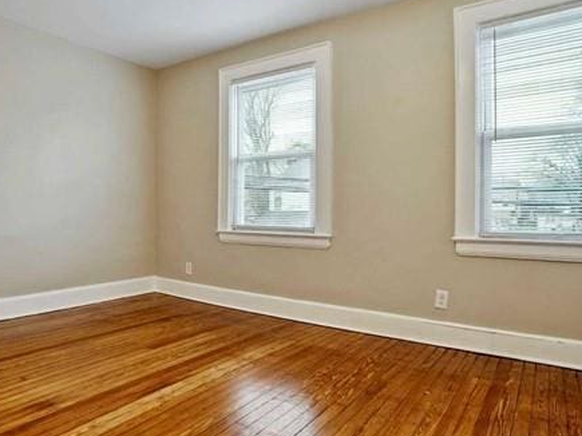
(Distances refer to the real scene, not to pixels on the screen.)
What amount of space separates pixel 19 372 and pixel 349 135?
2.80 meters

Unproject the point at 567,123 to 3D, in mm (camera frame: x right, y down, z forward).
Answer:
(1649, -575, 2748)

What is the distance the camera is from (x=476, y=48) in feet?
9.75

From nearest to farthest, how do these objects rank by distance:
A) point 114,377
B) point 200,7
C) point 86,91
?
point 114,377, point 200,7, point 86,91

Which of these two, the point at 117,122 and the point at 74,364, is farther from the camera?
the point at 117,122

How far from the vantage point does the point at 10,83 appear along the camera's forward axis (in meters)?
3.25

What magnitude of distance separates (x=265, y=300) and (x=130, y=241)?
1.66 m

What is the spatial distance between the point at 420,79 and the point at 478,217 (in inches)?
41.7

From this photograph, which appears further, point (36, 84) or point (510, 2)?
point (36, 84)

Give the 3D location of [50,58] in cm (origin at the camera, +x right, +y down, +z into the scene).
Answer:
(-220, -146, 355)

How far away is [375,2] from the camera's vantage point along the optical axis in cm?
324

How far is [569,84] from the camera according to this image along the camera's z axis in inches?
108

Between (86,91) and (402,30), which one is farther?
(86,91)

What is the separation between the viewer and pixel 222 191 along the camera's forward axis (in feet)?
13.7

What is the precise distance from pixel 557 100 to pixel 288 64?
2000 millimetres

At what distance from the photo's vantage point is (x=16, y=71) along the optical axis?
10.8 ft

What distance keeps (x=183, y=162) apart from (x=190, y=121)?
453 mm

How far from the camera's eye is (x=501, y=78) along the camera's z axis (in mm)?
2929

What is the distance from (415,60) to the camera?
318cm

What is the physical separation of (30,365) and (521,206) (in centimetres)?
320

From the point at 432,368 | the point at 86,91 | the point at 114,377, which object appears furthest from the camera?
the point at 86,91

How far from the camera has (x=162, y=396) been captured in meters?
2.05

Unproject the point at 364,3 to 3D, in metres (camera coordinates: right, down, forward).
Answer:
(0.55, -1.65, 3.26)
